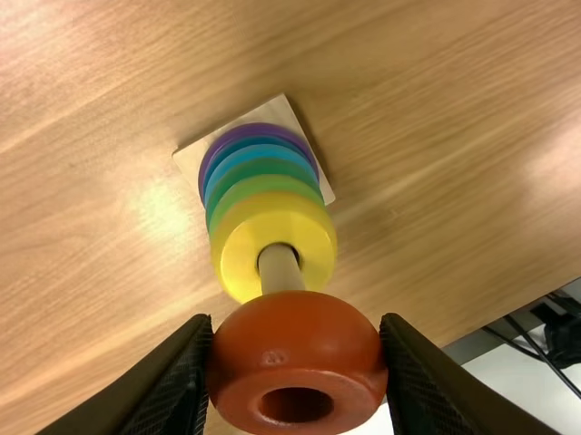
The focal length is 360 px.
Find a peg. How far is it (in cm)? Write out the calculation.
Position in the image: (280, 271)
Edges: (259, 273), (299, 264)
Span in the image = √((299 − 259)² + (273 − 264)²) = 41 px
Physical span ≈ 1.4 cm
Distance = focal length × physical span ÷ span in the image = 360 × 1.4 ÷ 41 = 12.3 cm
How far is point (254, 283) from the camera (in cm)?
13.5
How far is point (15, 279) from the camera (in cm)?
26.1
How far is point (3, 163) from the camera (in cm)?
23.1
